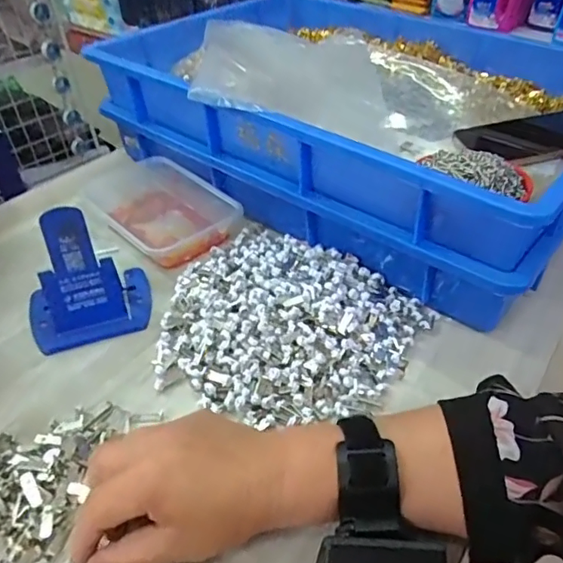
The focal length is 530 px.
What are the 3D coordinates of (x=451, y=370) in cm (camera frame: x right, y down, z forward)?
(14.3, 7.4, 43.5)

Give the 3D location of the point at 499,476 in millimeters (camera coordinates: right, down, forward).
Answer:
(125, 111, 294)

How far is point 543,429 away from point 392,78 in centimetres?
48.5

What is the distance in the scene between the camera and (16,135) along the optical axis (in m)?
1.736

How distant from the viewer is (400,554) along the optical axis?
0.291 meters

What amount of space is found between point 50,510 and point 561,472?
1.020ft

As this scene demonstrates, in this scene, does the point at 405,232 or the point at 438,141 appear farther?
the point at 438,141

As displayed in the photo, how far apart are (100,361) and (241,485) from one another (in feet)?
0.651

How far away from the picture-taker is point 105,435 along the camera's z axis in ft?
1.299

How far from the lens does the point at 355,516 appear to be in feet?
0.993

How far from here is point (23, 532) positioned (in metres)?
0.343

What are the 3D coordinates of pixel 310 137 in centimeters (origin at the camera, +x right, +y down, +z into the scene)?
(2.5, -12.2, 44.6)

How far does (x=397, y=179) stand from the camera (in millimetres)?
406

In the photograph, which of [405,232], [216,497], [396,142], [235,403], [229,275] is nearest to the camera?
[216,497]

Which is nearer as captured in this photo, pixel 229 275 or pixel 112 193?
pixel 229 275

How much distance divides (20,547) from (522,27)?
174.0 cm

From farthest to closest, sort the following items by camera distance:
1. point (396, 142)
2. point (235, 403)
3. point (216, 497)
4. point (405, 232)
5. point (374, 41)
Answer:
point (374, 41), point (396, 142), point (405, 232), point (235, 403), point (216, 497)

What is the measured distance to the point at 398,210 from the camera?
1.429ft

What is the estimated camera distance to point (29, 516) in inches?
13.83

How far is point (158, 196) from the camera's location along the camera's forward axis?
0.601 meters

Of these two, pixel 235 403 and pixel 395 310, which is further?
pixel 395 310

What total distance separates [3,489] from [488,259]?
377 millimetres

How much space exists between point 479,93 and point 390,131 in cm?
12.5
